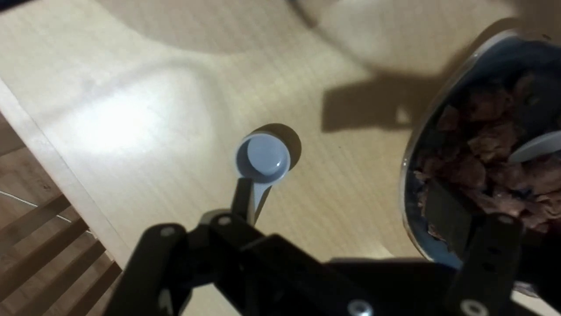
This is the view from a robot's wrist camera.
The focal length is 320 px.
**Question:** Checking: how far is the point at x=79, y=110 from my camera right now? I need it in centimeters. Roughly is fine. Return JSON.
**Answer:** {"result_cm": 25}

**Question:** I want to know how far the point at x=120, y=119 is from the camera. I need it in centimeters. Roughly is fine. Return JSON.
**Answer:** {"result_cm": 25}

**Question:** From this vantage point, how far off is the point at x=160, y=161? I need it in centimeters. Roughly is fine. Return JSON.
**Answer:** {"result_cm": 26}

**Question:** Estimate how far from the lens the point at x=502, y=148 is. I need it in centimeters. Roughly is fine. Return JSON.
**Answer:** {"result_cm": 23}

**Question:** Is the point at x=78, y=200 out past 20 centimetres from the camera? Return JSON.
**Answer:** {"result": true}

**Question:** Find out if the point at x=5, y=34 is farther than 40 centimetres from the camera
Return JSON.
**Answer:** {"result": false}

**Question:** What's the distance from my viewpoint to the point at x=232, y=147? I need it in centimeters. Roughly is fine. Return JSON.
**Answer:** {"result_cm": 25}

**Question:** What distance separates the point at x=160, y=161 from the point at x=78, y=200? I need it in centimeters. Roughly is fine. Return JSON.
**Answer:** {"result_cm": 8}

